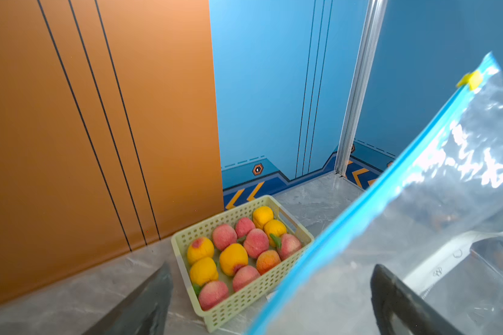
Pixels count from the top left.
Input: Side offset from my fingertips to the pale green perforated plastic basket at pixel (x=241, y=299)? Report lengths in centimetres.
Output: left by 6.6 centimetres
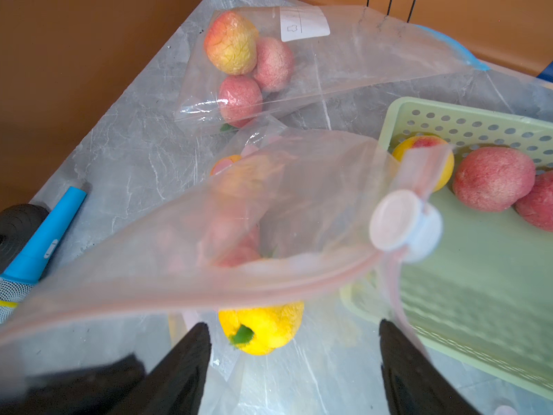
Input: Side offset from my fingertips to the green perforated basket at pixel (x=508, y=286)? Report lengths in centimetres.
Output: right by 22.8 centimetres
